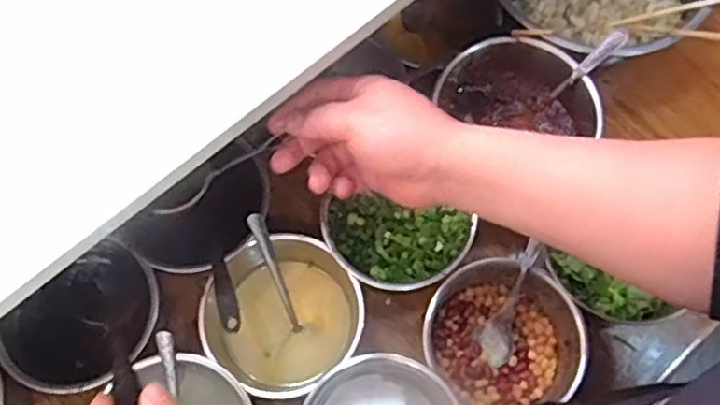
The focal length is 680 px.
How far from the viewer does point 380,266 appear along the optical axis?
60.7 centimetres

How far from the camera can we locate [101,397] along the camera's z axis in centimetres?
45.4

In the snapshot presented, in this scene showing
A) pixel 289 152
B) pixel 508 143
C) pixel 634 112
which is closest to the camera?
pixel 508 143

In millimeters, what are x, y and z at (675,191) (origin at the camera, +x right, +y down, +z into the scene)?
(192, -7, 413)

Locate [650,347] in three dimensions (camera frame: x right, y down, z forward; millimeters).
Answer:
(270, 135, 631)

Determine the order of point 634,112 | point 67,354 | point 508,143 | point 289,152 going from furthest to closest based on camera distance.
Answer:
point 634,112 → point 67,354 → point 289,152 → point 508,143

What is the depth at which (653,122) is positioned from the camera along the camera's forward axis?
71.4cm

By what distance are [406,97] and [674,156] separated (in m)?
0.175

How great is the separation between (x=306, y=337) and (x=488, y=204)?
238mm

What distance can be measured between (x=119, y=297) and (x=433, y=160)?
0.333 m

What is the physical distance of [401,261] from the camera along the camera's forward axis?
2.028 feet

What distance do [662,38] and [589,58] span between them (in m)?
0.086

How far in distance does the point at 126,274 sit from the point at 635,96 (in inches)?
21.42

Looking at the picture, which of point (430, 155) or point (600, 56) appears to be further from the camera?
point (600, 56)

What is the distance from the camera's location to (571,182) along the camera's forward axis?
43.7 cm

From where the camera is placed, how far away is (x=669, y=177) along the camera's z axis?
1.368ft

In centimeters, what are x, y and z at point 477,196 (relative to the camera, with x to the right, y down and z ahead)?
(8.1, -0.4, 46.8)

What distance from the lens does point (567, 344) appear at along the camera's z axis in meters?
0.590

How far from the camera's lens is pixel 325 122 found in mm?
485

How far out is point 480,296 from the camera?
0.633m

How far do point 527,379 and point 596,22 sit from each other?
36.3cm

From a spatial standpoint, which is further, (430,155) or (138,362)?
(138,362)

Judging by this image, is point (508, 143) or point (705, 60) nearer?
point (508, 143)
